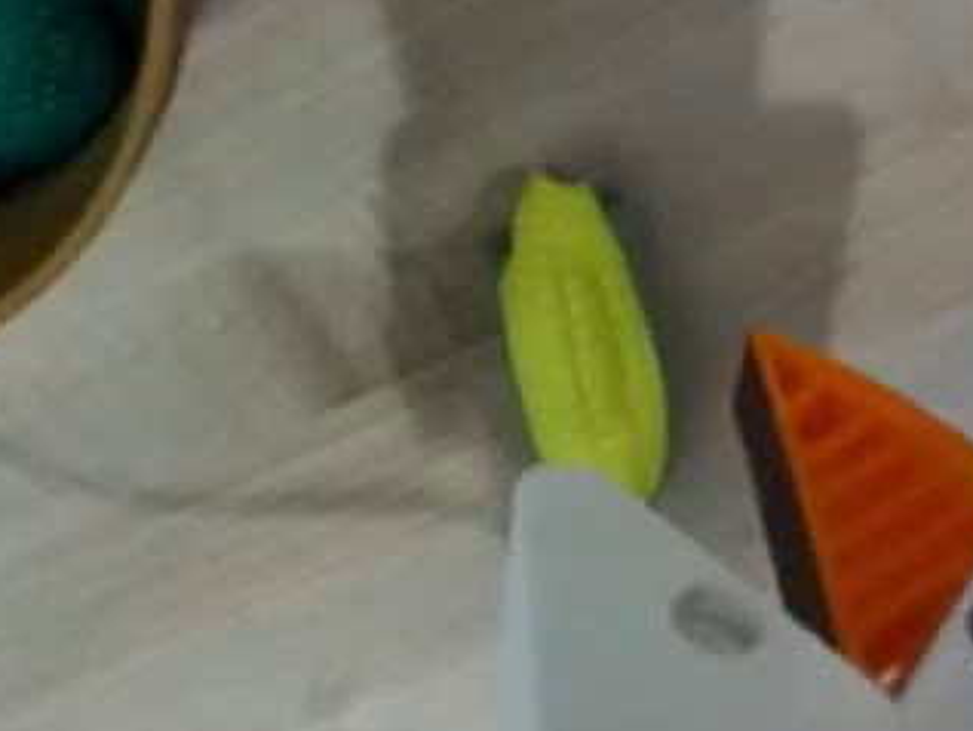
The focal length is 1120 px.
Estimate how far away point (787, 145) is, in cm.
26.4
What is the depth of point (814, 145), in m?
0.27
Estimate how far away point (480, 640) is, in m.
0.31
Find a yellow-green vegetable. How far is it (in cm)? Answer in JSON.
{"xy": [584, 370], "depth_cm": 25.3}
